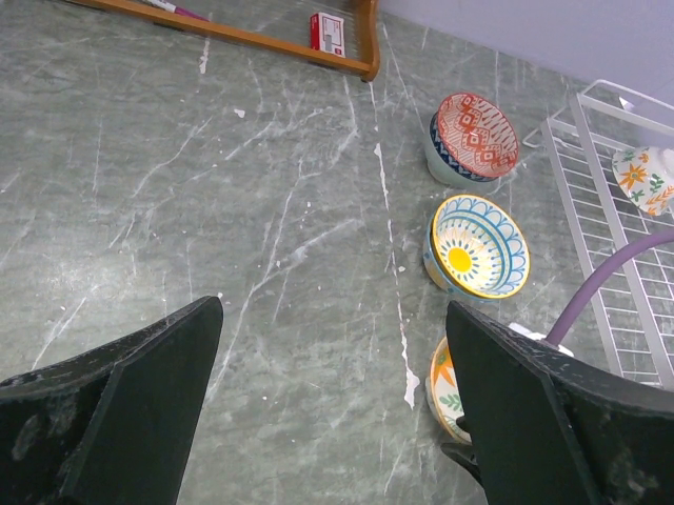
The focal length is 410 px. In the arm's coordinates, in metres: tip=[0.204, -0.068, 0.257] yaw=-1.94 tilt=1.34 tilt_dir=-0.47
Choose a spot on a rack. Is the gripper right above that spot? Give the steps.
Rack: at (645, 305)
Spot straight below the gripper: (230, 390)
Offset right in the image ≈ 0.415 m
Offset up in the image ≈ 0.096 m
Image right, in the arm's axes = (cos(yaw), sin(yaw)) = (cos(-1.94), sin(-1.94)) = (-0.361, -0.933)
Image up, in the arm's axes = (-sin(yaw), cos(yaw)) = (0.933, -0.361)
Move = offset right · image right + offset up · image up = 0.415 · (-0.361, -0.933) + 0.096 · (0.933, -0.361) = (-0.060, -0.422) m
New position = tip + move = (0.204, -0.068) + (-0.060, -0.422) = (0.144, -0.490) m
Length of the move = √((-0.060)² + (-0.422)²) = 0.426 m
Lined up (within 0.02 m)? 0.426 ≥ 0.02, so no
